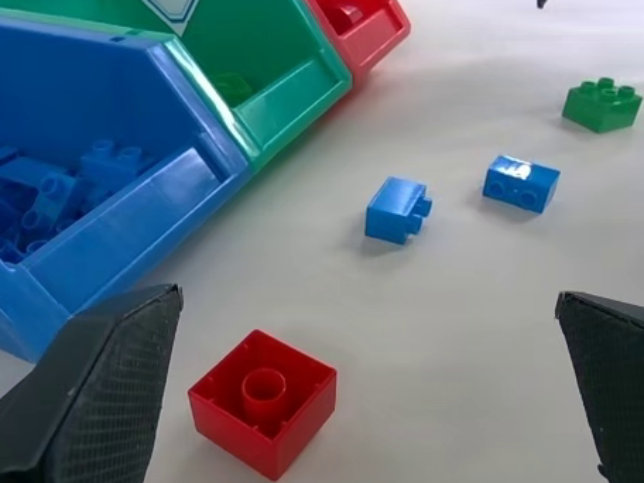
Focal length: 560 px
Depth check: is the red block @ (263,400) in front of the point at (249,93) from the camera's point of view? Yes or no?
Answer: yes
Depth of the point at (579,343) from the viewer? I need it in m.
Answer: 0.094 m
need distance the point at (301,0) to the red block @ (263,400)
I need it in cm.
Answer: 25.1 cm
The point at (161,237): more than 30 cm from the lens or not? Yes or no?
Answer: no
